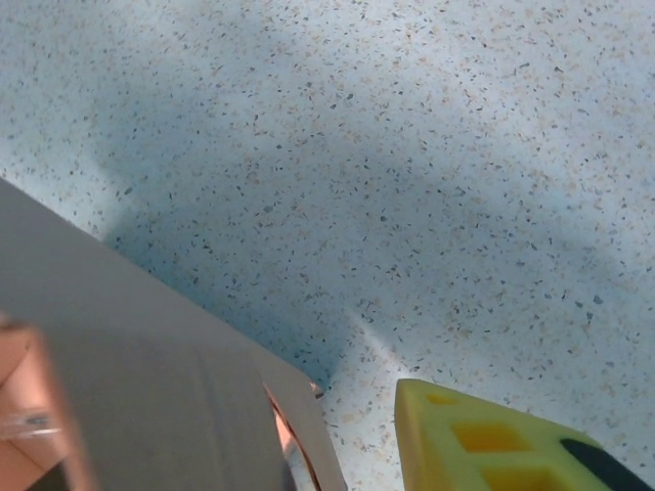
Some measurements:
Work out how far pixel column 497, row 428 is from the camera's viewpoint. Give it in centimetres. 6.9 centimetres from the camera.
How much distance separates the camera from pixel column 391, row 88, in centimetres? Pixel column 391, row 88 sits about 23.7 centimetres away.
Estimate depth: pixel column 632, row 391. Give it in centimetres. 17.8 centimetres or so.
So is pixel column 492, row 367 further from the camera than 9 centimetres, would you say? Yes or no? Yes
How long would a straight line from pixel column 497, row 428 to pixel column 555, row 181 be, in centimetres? About 18.0 centimetres apart.
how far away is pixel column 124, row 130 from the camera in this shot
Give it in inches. Roughly 9.7 inches.
